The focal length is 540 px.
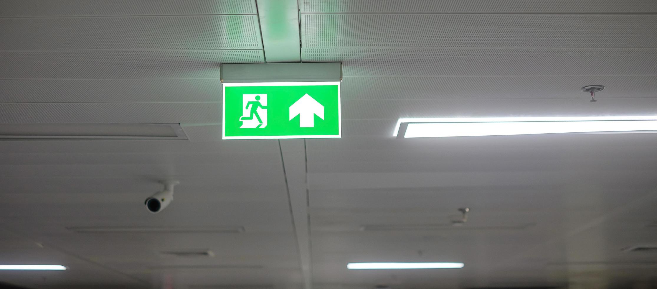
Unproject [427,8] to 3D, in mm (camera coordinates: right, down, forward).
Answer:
(447, -616, 2428)

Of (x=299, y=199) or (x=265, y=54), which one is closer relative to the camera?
(x=265, y=54)

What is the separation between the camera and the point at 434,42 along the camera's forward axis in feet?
8.89

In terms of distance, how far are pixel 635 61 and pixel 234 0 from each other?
2.15m

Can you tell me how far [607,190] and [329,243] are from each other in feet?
12.3

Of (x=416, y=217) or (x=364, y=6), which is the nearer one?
(x=364, y=6)

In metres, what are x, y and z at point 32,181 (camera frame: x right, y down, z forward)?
(-2.68, 0.34, 4.84)

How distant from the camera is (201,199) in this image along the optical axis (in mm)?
5535

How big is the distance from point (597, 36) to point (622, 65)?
404 millimetres

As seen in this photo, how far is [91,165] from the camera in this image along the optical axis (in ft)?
14.7

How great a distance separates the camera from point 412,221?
253 inches

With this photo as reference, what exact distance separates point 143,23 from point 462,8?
58.6 inches

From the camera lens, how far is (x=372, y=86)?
125 inches

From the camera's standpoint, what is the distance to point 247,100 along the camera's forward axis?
8.65ft

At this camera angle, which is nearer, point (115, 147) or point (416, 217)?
point (115, 147)

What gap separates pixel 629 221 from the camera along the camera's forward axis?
20.8 ft

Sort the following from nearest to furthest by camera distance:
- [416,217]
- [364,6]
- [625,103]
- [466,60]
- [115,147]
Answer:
[364,6], [466,60], [625,103], [115,147], [416,217]

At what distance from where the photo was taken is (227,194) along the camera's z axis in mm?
5367

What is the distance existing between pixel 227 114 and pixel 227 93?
168mm

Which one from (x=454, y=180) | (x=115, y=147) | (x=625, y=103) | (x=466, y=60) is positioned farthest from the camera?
(x=454, y=180)

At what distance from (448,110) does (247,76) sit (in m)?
1.41

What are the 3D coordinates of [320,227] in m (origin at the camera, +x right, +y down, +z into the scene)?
(-0.11, 1.04, 6.71)

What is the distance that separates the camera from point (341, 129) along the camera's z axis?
377 centimetres
